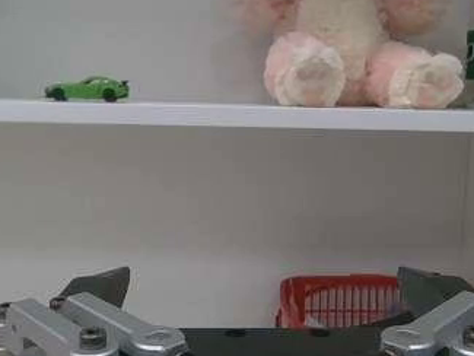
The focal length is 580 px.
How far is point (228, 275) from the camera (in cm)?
77.1
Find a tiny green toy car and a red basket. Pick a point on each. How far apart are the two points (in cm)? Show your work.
Tiny green toy car: pixel (92, 88), depth ≈ 56.4 cm
Red basket: pixel (325, 299), depth ≈ 76.7 cm
Offset in the image plane ≈ 37.0 cm
Depth offset = 76.7 − 56.4 = 20.3 cm
Total distance = √(offset in the image plane² + depth offset²) = √(37.0² + 20.3²) = 42.2 cm
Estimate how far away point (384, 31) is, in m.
0.638
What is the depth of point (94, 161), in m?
0.752
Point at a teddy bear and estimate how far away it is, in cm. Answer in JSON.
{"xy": [331, 0], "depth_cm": 62.3}
